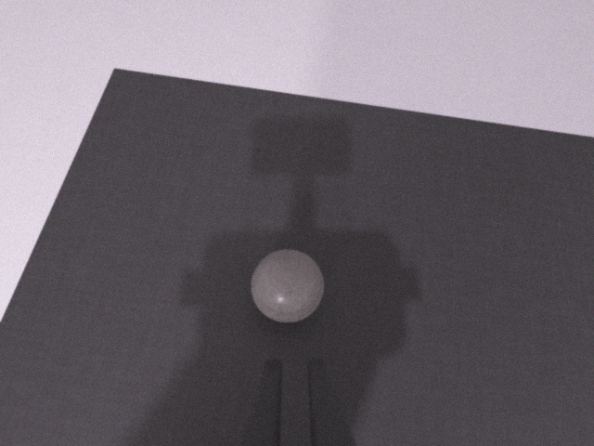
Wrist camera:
point (261, 103) distance to camera - 327 mm
Euclidean the ball at (287, 285)–point (371, 144) - 137 mm
the ball at (287, 285) depth from viewpoint - 226 mm
Euclidean point (295, 328)–point (410, 55) - 1169 mm
Euclidean point (261, 103)–point (412, 108) - 924 mm
point (295, 328) range from camera - 255 mm
